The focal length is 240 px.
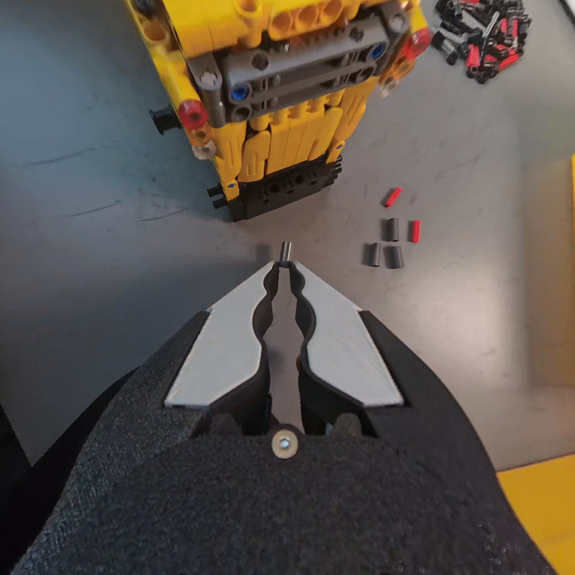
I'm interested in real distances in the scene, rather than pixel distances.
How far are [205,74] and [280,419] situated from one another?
173 mm

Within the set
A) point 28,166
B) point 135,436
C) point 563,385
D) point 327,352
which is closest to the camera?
point 135,436

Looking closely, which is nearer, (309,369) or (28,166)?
(309,369)

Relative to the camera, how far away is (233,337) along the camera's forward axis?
83mm

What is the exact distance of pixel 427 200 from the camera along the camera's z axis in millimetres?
181

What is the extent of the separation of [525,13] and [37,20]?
0.363 metres

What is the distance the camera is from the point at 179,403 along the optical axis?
63 mm

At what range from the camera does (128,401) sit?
6.4 cm

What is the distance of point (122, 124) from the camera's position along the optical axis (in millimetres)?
156

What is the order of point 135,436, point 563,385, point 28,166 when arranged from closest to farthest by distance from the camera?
point 135,436, point 28,166, point 563,385

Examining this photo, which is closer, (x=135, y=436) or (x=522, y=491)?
(x=135, y=436)

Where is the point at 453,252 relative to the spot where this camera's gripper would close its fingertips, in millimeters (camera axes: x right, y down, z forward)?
(125, -12, 28)

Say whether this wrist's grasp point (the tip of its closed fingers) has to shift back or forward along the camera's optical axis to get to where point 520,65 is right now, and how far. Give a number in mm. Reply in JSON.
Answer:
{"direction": "forward", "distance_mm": 44}

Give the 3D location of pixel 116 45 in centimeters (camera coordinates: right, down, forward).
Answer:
(-11.2, -15.8, 15.8)

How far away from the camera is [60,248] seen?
0.147 m

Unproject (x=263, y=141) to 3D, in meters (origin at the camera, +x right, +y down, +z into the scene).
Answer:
(-0.010, -0.061, 0.101)

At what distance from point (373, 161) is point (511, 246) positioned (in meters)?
0.127

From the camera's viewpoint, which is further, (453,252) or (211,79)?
(453,252)

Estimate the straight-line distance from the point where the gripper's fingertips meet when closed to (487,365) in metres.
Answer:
0.167

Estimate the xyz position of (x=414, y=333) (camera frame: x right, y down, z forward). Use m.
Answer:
(0.092, 0.033, 0.174)

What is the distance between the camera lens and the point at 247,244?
0.162m

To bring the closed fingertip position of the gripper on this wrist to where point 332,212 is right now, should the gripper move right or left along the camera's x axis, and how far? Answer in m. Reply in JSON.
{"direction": "right", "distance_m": 0.032}

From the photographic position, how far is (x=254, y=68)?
70mm

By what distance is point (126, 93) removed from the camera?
0.157 meters

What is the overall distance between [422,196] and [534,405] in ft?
0.586

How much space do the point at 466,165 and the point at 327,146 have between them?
131 millimetres

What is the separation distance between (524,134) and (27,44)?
357mm
